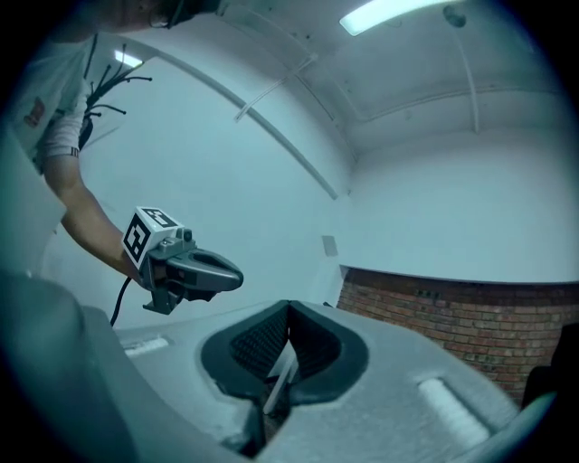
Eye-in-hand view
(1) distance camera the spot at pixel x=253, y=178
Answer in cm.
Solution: It's about 100 centimeters away.
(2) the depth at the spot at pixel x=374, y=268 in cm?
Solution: The depth is 114 centimeters.
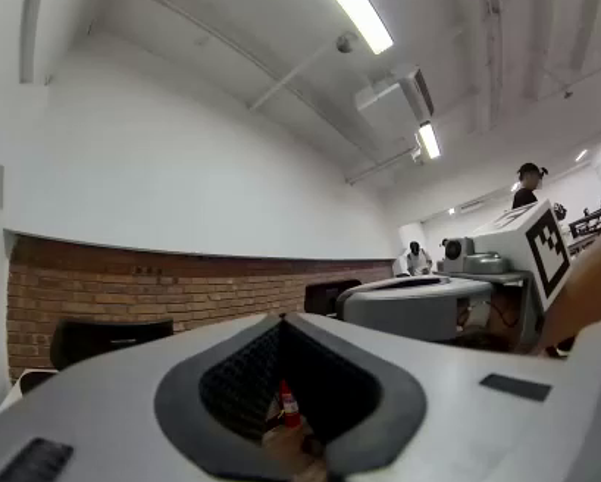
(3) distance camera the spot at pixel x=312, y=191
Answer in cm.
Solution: It's about 297 centimeters away.
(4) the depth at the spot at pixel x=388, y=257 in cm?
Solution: The depth is 471 centimeters.
